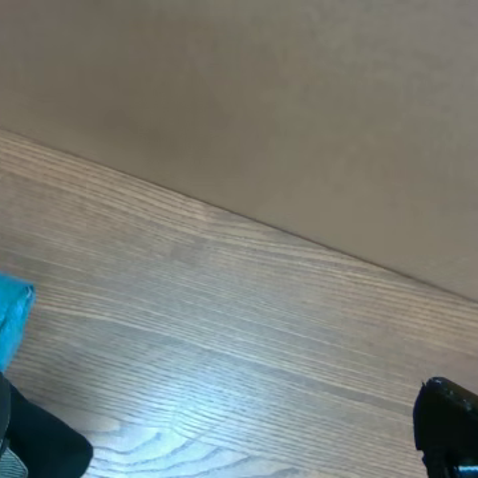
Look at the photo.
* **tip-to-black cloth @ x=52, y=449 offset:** Left 123 millimetres, then down 211 millimetres, then forward 149 millimetres.
